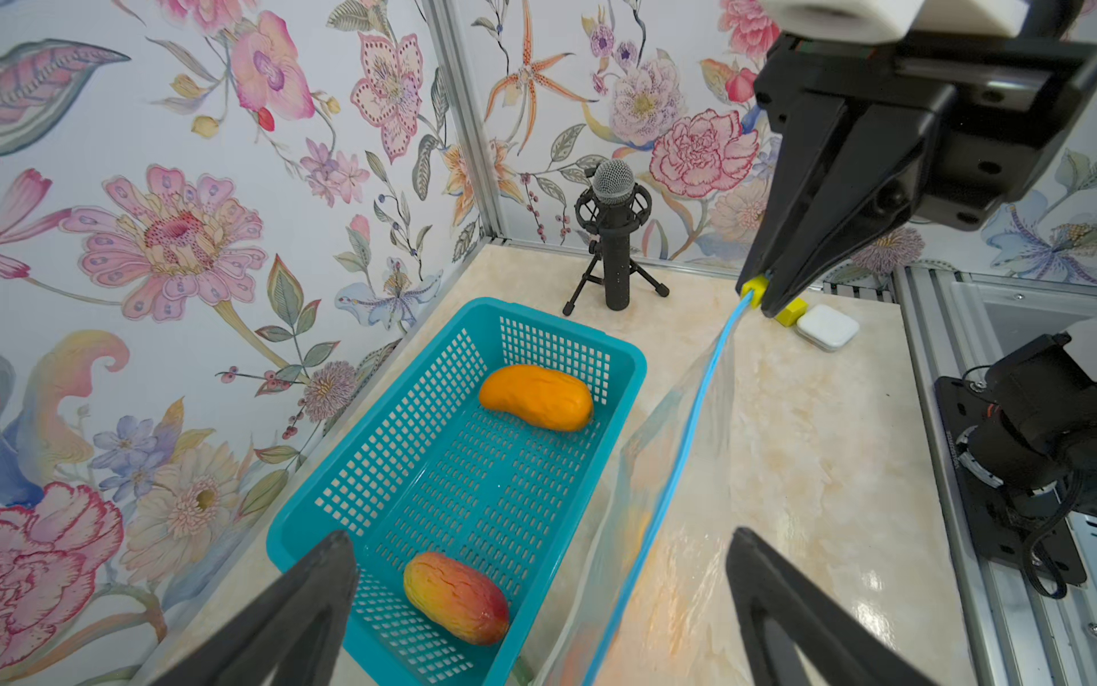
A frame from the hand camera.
The length of the orange mango at (x=536, y=398) is what? Tell me briefly.
Approximately 146 millimetres.
Of the red-yellow mango at (x=455, y=597) and the orange mango at (x=536, y=398), which is a longer way from the camera? Tell me briefly.
I'd go with the orange mango.
